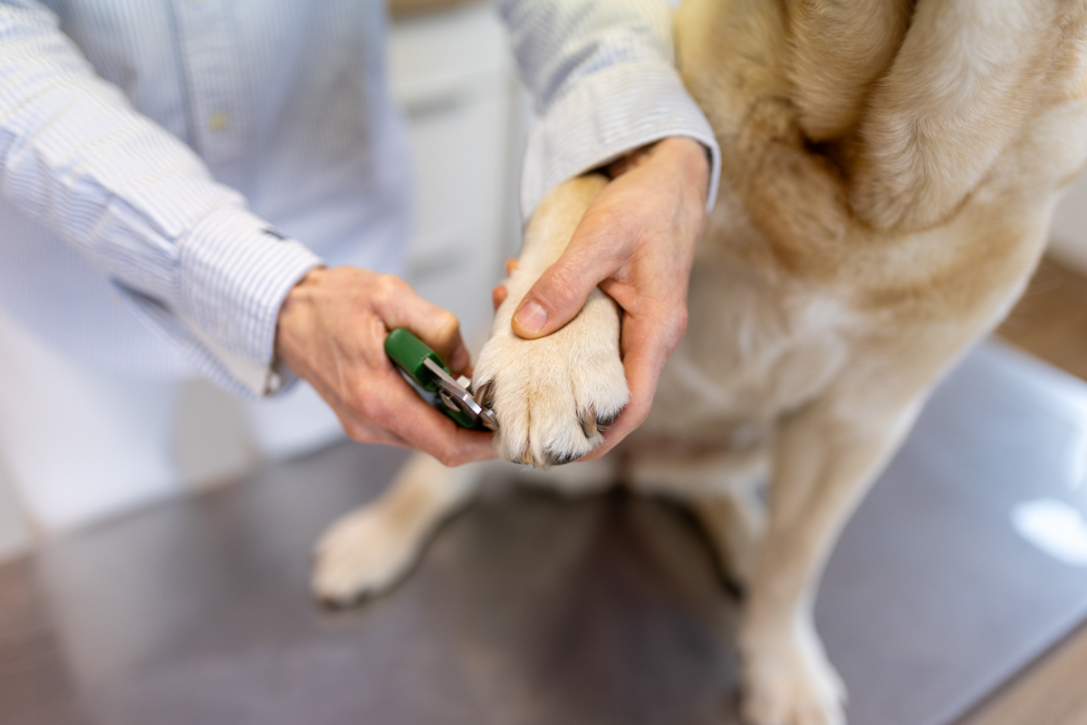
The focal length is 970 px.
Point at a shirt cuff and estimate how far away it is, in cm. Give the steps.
Position in the image: (612, 127)
Opposite edges: (525, 158), (692, 99)
Size in the image = sqrt((692 - 525)^2 + (158 - 99)^2) = 177 px
True size ≈ 8.7 cm
Distance = focal length * true size / size in the image = 970 * 8.7 / 177 = 47.7 cm
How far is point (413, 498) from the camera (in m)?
0.69
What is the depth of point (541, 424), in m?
0.39
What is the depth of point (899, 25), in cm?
42.3
